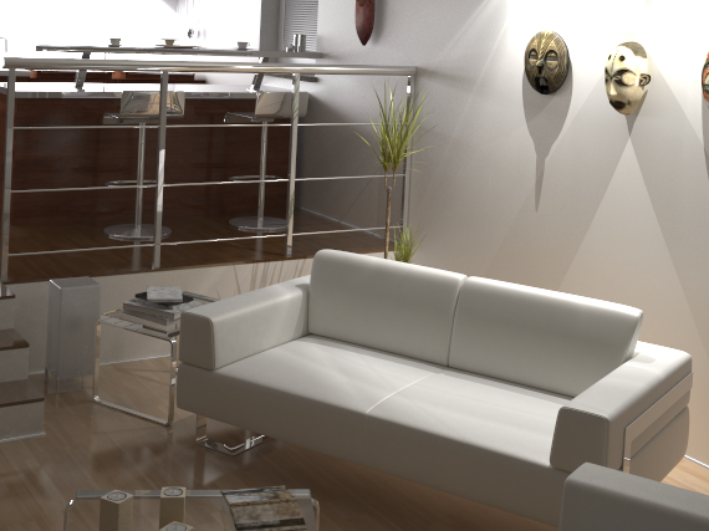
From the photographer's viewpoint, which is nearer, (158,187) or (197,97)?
(158,187)

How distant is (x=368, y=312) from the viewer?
184 inches

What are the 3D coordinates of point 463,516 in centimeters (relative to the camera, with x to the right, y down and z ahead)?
(39, 88, 415)

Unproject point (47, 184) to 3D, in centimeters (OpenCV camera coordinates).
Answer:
(-182, -48, 651)

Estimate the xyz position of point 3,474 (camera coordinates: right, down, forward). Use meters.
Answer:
(-1.31, 0.76, 4.30)

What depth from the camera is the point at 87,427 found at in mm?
4786

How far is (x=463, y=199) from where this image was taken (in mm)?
5913

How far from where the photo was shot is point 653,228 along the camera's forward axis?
188 inches

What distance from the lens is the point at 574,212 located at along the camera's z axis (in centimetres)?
519

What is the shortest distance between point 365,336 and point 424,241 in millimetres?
1667

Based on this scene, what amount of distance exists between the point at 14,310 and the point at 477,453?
2326mm

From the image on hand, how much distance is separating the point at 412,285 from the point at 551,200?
3.60 feet

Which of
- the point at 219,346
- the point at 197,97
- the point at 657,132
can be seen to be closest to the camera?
the point at 219,346

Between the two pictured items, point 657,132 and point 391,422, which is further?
point 657,132

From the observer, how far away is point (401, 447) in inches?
155

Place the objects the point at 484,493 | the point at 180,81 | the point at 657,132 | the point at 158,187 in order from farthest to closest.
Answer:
the point at 180,81 > the point at 158,187 > the point at 657,132 > the point at 484,493

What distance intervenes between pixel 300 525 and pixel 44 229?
3.57 meters

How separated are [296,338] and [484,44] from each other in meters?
1.91

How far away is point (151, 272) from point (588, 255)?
2.16 meters

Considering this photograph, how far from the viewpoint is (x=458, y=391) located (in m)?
4.20

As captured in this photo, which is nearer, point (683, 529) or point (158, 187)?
point (683, 529)

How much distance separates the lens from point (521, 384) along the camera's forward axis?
432 cm

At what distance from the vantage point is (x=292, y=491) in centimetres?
367
